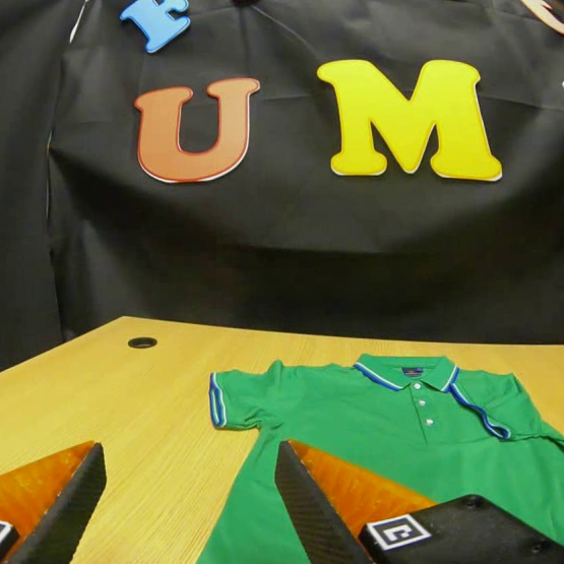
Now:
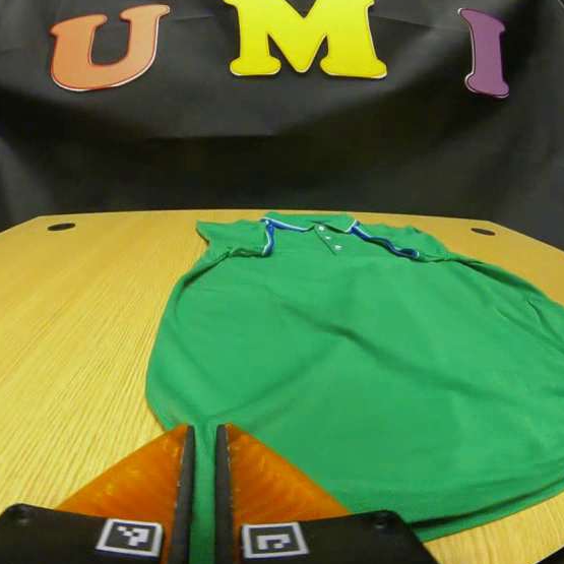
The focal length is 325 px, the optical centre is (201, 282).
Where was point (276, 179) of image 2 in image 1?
[379, 301]
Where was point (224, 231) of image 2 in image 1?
[311, 378]
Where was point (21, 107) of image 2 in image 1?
[109, 192]
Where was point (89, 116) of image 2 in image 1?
[180, 212]
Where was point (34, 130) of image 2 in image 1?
[122, 219]
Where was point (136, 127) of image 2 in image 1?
[230, 232]
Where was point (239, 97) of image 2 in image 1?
[341, 202]
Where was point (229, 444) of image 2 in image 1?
on the gripper
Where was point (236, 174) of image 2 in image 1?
[335, 294]
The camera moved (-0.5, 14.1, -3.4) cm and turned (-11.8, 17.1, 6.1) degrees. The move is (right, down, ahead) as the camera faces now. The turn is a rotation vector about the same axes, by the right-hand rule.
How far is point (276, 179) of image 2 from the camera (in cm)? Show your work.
Same point in image 1: (379, 301)
Lens distortion: too large to triangulate
Depth by eye ≈ 64.2 cm
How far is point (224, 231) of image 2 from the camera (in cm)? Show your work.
Same point in image 1: (311, 378)
Lens distortion: too large to triangulate
Depth by eye ≈ 45.6 cm
